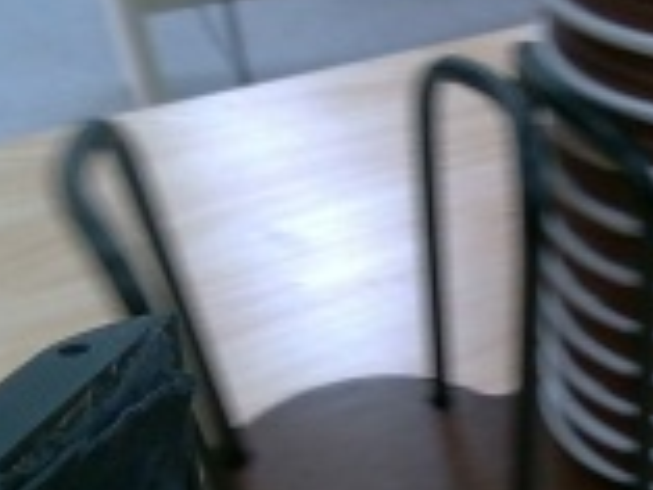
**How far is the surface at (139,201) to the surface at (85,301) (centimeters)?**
16.0

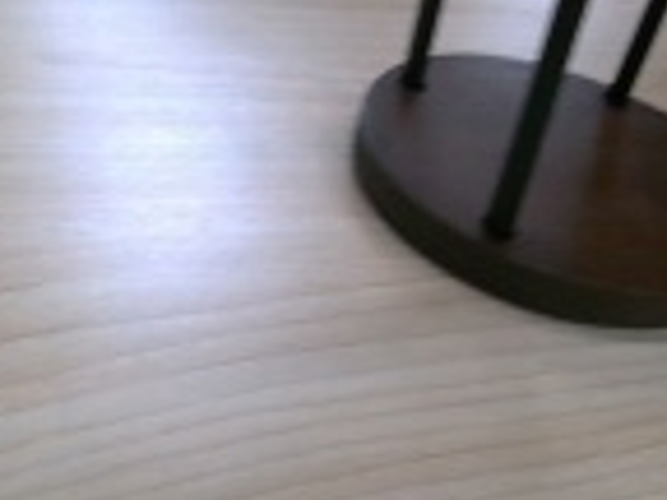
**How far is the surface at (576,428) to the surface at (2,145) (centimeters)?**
14.2

